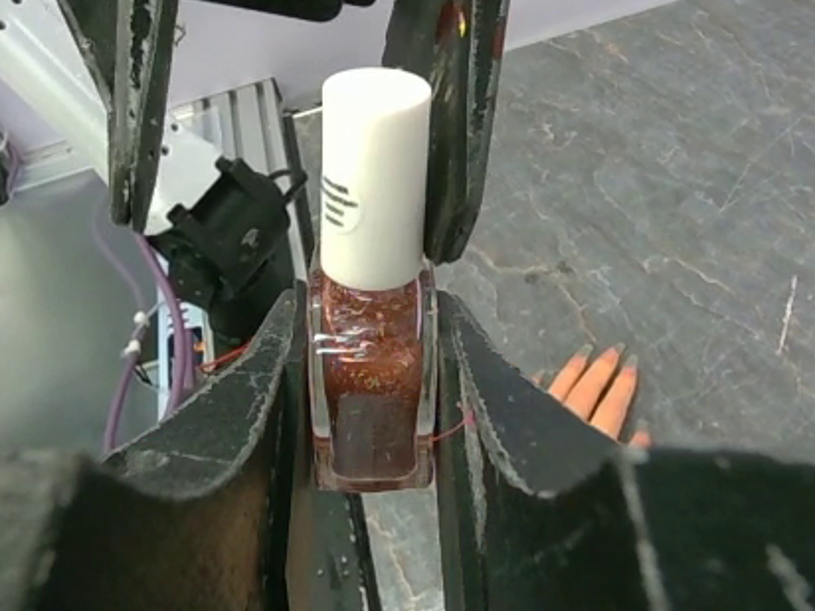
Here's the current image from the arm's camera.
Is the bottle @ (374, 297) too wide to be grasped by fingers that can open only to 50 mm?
no
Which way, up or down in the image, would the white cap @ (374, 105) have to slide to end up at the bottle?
down
